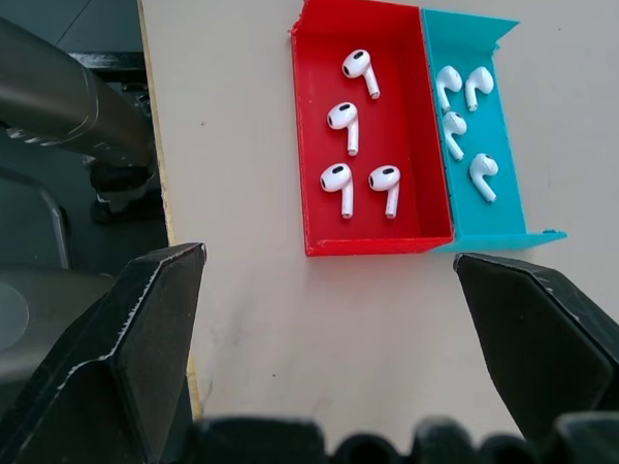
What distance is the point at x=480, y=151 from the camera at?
269 mm
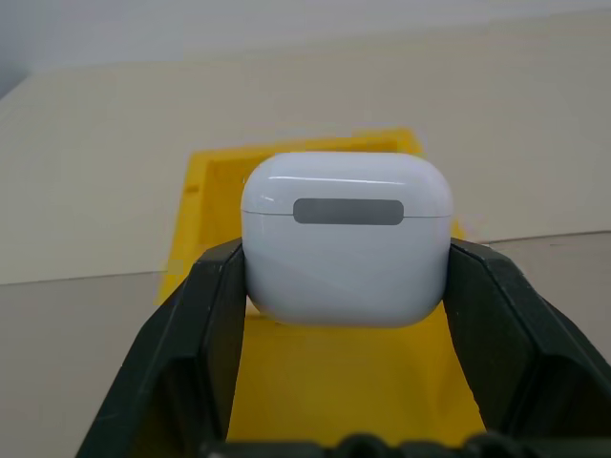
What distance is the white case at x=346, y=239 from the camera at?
84 mm
